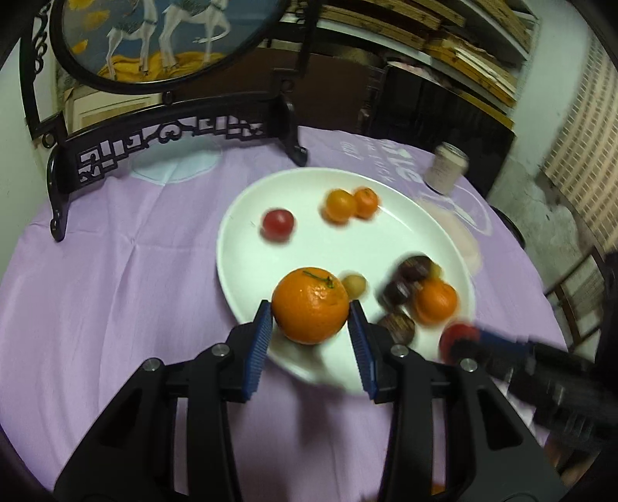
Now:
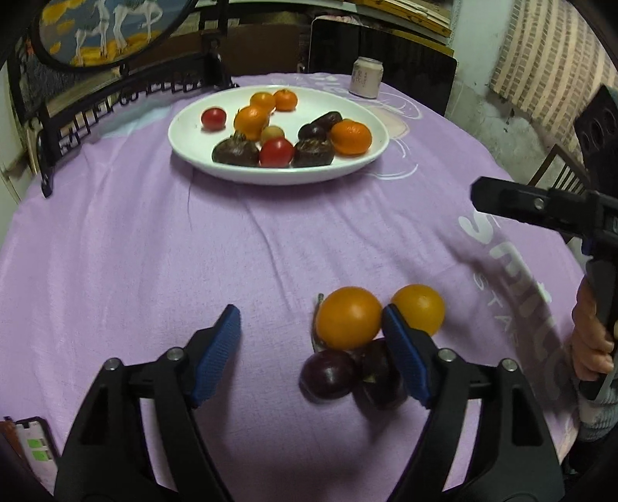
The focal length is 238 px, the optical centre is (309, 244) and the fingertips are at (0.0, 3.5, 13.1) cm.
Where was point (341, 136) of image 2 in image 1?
[429, 305]
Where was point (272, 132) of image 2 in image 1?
[356, 285]
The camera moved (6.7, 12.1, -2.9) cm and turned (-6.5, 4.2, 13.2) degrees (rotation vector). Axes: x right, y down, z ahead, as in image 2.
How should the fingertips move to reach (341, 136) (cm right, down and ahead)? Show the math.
Match in image 1: (429, 305)
Lens distortion: too large to triangulate
Estimated depth ≈ 22.7 cm
Right of the camera ≈ 3.3 cm
Down from the camera ≈ -11.2 cm
From the fingertips = (right, down, depth) − fingertips = (3.3, -11.2, 22.7) − (0.0, 3.5, 13.1) = (3.3, -14.7, 9.6) cm
Between the fingers? no
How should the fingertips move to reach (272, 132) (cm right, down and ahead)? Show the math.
Match in image 1: (356, 285)
Lens distortion: too large to triangulate
Estimated depth ≈ 22.8 cm
Right of the camera ≈ -3.8 cm
Down from the camera ≈ -11.7 cm
From the fingertips = (right, down, depth) − fingertips = (-3.8, -11.7, 22.8) − (0.0, 3.5, 13.1) = (-3.8, -15.2, 9.7) cm
Between the fingers? no
